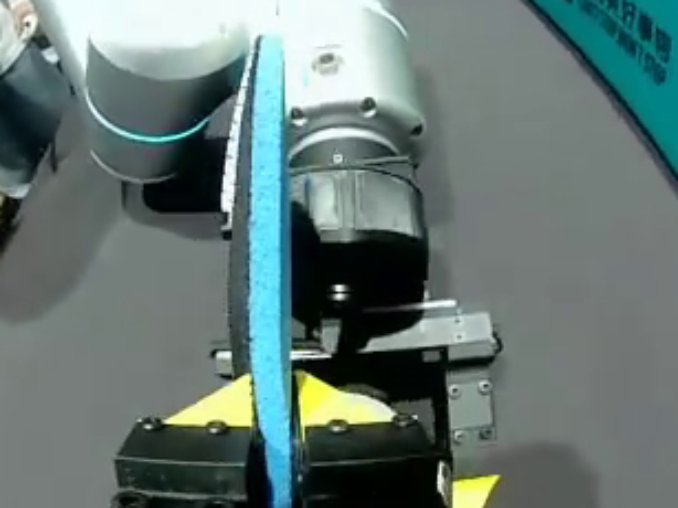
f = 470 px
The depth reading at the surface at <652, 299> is 24.5 centimeters.
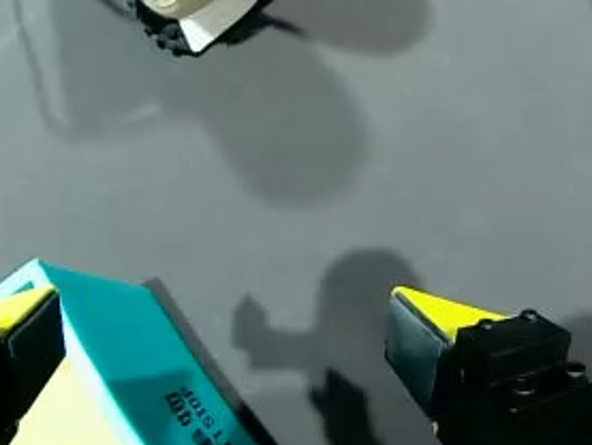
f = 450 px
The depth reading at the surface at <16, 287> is 18.4 centimeters.
